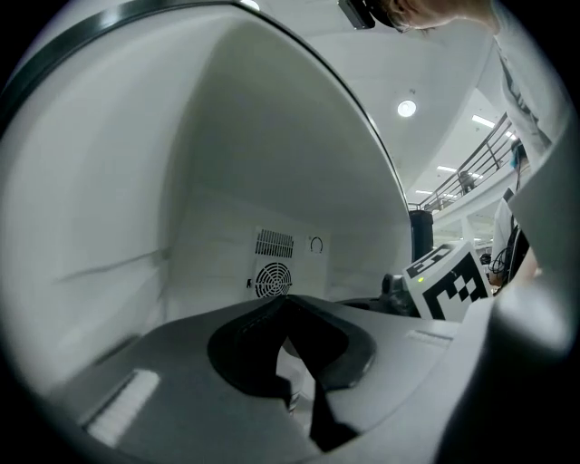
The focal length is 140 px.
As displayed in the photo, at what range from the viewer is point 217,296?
0.187 meters

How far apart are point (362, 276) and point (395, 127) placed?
19.636ft

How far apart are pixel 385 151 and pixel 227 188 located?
0.201 meters

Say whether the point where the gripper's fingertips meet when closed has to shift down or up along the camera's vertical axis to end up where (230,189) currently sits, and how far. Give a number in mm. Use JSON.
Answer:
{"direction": "up", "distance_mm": 110}

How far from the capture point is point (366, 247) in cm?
29.1

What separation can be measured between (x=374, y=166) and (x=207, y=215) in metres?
0.224

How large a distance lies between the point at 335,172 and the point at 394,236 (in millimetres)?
228

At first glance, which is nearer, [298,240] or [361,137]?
[361,137]

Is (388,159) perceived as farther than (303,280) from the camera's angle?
No

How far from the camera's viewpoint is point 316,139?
96 millimetres

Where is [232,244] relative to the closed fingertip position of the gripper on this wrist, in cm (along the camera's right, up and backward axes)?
(-9.5, 2.6, -10.3)

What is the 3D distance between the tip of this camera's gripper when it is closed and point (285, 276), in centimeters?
16.3

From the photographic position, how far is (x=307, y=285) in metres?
0.309

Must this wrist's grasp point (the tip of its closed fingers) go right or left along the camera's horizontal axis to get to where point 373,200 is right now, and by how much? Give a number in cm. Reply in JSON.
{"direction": "right", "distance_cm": 11.8}

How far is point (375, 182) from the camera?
0.135 meters

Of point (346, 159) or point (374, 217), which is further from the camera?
point (374, 217)

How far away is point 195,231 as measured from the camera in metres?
0.178

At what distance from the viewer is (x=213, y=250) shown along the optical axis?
19.3 cm

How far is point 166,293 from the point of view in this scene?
13.7cm

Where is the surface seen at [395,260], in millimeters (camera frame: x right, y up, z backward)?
(231, -69, -237)

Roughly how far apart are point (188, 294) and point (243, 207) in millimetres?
161

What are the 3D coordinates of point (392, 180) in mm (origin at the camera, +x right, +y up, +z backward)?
(121, 53, -127)

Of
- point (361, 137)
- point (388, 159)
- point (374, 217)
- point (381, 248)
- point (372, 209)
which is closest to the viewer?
point (361, 137)

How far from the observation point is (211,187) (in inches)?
7.27

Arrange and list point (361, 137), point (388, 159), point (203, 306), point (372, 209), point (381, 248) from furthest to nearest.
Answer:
point (381, 248) → point (372, 209) → point (203, 306) → point (388, 159) → point (361, 137)

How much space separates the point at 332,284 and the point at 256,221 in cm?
25.5

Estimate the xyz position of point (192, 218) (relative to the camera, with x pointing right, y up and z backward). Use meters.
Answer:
(-0.136, 0.013, -0.176)
